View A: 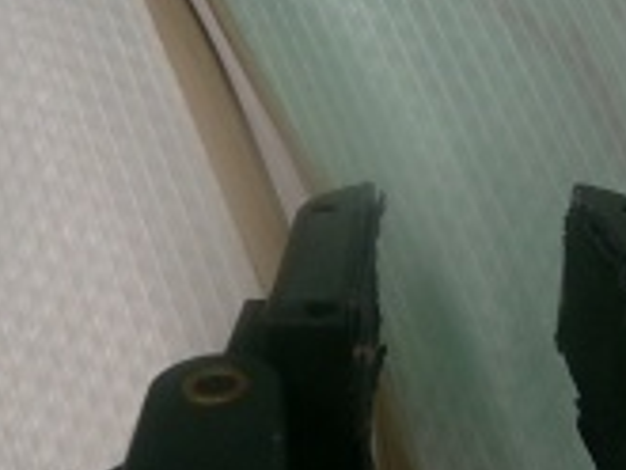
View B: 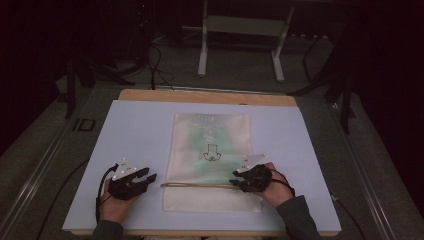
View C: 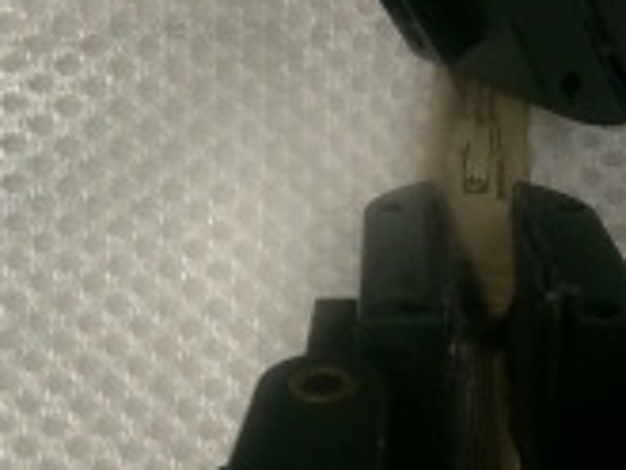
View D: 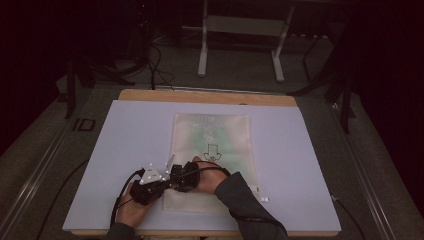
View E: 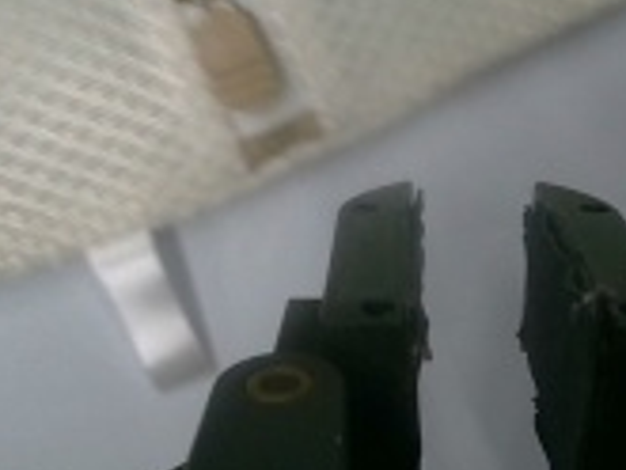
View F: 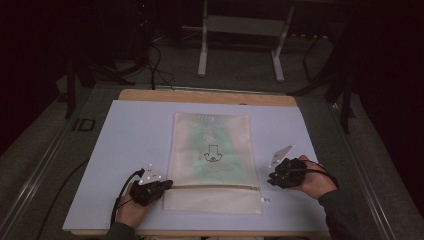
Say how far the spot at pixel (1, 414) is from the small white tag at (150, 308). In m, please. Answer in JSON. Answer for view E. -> {"value_m": 0.033}
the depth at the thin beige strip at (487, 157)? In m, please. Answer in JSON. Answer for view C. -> {"value_m": 0.095}
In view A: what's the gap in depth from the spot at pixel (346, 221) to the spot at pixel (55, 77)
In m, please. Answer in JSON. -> {"value_m": 0.066}
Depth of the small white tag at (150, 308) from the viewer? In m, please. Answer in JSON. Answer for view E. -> {"value_m": 0.155}
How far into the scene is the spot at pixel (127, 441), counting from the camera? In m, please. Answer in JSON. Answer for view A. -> {"value_m": 0.124}
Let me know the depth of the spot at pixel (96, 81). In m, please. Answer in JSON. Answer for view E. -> {"value_m": 0.151}
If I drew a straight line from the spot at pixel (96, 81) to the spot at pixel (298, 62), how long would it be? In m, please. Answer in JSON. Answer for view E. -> {"value_m": 0.036}
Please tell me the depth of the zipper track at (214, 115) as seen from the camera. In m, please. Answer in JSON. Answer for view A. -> {"value_m": 0.157}
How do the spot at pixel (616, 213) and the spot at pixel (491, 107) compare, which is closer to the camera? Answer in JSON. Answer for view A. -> {"value": "spot at pixel (616, 213)"}
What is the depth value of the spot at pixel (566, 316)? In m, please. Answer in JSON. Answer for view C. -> {"value_m": 0.070}
